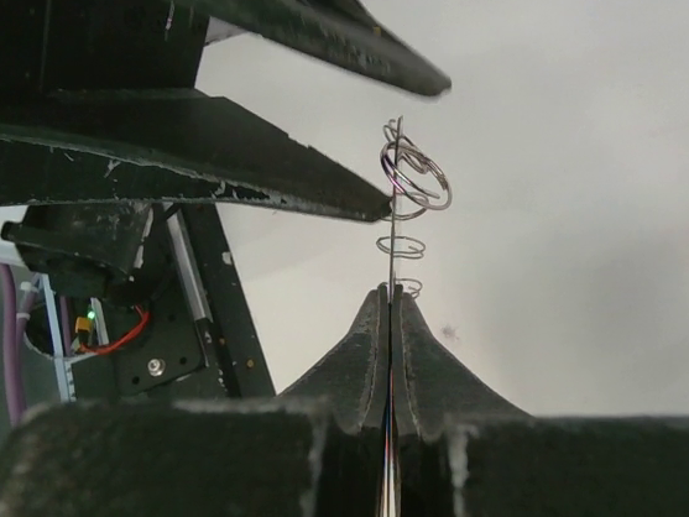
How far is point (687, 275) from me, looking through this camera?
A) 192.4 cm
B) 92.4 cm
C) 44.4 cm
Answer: C
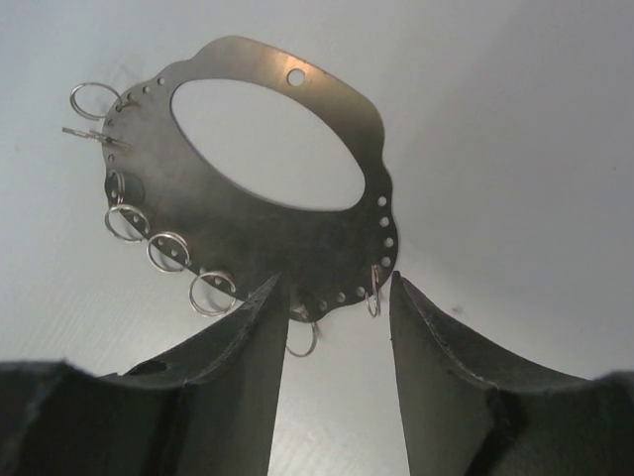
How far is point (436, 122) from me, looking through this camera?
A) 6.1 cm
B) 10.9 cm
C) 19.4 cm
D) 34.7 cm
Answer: C
